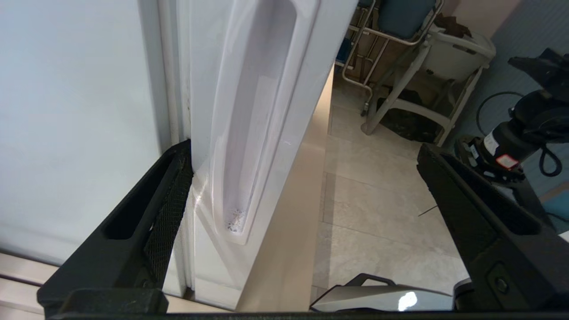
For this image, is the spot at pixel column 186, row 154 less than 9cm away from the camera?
No
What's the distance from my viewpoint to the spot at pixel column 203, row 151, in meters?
0.132m or so.
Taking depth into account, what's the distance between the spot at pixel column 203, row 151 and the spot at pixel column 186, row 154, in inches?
About 0.3in apart.
